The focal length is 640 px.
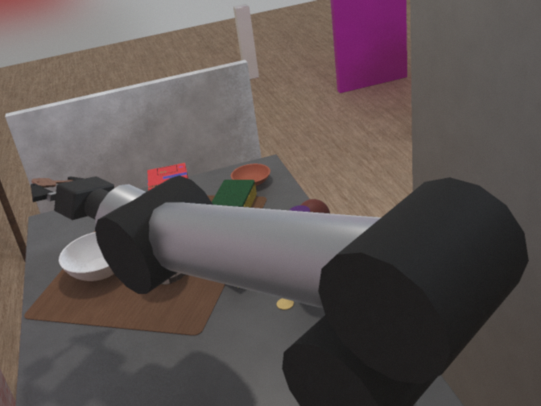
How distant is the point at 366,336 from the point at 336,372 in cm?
6.4

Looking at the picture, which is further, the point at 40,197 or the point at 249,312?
the point at 249,312

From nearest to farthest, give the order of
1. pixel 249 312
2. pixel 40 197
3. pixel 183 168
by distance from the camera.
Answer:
pixel 40 197 < pixel 249 312 < pixel 183 168

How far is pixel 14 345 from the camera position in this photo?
2.13m

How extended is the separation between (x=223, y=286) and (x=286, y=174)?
1.176 ft

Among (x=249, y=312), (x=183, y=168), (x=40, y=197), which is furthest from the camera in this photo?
(x=183, y=168)

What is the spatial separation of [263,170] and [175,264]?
60.0 centimetres

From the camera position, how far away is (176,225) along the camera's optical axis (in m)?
0.68

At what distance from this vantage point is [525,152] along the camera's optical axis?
1.05 meters

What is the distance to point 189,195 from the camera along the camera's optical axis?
2.519 ft

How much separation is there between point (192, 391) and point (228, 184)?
1.550ft

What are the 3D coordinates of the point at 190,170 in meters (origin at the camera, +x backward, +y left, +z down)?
(-1.536, 0.194, -0.079)

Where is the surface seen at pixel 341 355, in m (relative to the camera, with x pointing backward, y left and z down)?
(-0.494, -0.055, 0.118)

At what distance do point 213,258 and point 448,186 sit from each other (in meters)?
0.25

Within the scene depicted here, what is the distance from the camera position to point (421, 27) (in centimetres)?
127.9

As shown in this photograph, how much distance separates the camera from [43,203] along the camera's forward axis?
1.47 metres

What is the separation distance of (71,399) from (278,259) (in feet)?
1.45

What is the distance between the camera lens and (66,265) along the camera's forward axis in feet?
3.42

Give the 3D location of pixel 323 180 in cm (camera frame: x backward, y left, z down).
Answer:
(-283.1, -23.3, -9.8)

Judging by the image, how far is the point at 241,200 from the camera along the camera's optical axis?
44.86 inches

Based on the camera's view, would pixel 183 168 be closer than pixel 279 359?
No

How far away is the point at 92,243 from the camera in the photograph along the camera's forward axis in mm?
1092
